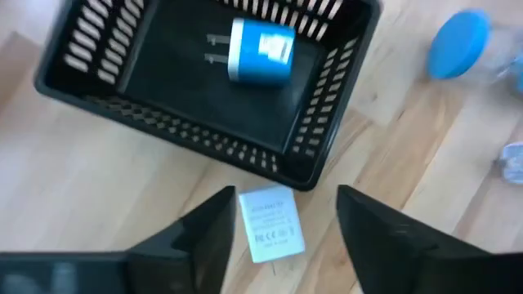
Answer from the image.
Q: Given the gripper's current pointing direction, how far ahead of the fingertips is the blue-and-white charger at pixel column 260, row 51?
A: 7 centimeters
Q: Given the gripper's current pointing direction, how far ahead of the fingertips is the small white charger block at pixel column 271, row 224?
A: 5 centimeters
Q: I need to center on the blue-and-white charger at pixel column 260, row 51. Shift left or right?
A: Left
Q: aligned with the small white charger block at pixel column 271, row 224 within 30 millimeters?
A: No
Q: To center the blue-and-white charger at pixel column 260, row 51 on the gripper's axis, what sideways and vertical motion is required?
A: Left by 1 centimeter / up by 6 centimeters
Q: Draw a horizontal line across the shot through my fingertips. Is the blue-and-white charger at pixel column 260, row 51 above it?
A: Yes
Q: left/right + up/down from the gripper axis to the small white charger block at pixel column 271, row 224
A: Left by 1 centimeter / down by 5 centimeters
